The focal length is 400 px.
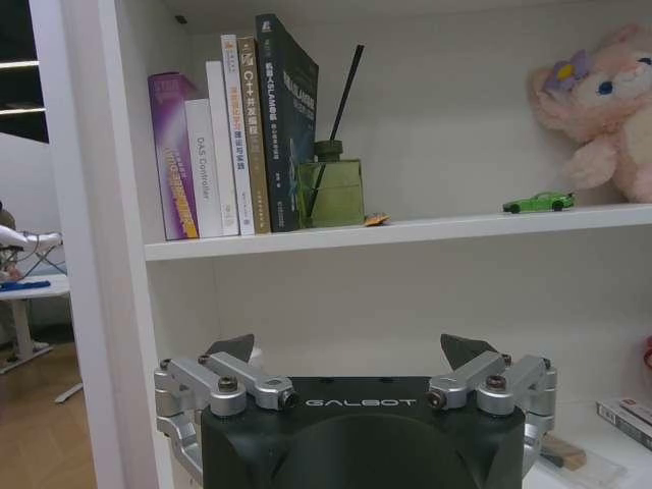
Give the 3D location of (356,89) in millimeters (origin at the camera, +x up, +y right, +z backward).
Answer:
(262, 48, -653)

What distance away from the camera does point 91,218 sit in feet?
2.27

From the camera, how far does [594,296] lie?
67.9 cm

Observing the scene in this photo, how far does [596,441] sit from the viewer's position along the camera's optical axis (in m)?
0.59

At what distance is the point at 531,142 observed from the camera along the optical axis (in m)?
0.66

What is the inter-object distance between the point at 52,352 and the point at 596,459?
4.12 m

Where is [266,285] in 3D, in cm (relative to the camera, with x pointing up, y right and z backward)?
(-6.2, -10.4, -69.0)

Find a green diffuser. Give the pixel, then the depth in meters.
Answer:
[331, 188], 0.547 meters

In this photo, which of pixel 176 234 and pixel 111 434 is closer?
pixel 176 234

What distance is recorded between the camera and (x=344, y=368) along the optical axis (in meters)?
0.70

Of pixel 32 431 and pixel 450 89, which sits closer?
pixel 450 89

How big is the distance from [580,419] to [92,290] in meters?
0.85

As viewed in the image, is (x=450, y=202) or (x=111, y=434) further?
(x=111, y=434)

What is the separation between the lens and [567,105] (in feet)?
1.97

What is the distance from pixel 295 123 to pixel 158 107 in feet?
0.58

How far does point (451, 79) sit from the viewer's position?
2.130ft

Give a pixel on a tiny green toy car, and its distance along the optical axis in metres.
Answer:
(539, 203), 0.498 metres

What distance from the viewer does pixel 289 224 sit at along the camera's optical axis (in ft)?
1.63

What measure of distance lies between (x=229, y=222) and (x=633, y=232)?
2.144 ft
